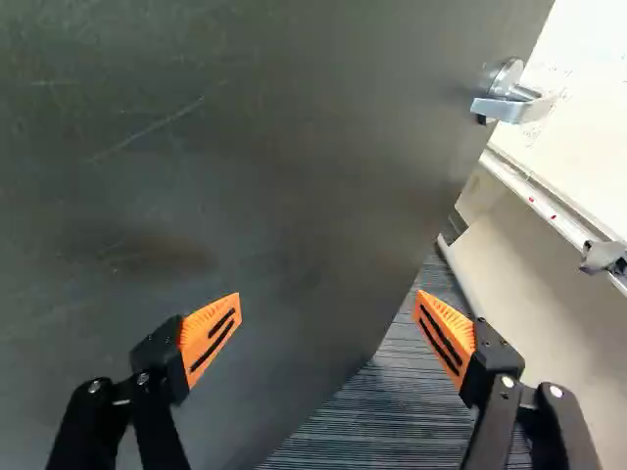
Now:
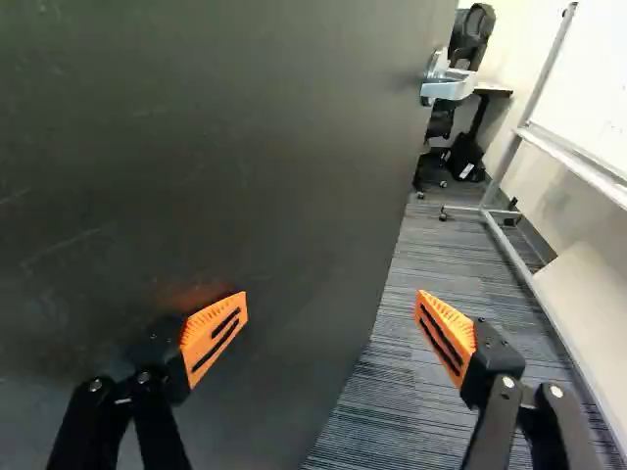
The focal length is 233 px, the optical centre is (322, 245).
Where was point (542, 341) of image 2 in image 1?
[452, 297]
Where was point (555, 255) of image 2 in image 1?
[468, 229]
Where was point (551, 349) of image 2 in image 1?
[458, 303]
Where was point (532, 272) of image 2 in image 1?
[450, 244]
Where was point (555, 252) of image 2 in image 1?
[468, 227]
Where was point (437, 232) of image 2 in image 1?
hidden
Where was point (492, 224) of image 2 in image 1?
hidden
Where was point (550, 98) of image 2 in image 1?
hidden
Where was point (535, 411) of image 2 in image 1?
on the gripper
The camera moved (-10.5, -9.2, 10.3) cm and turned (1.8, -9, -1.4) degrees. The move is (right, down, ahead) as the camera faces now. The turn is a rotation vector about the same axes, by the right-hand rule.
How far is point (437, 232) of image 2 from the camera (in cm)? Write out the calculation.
Match in image 1: hidden, so can't triangulate
Estimated depth ≈ 166.6 cm
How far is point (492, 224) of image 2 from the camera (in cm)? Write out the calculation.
Match in image 1: hidden, so can't triangulate
Estimated depth ≈ 156.8 cm
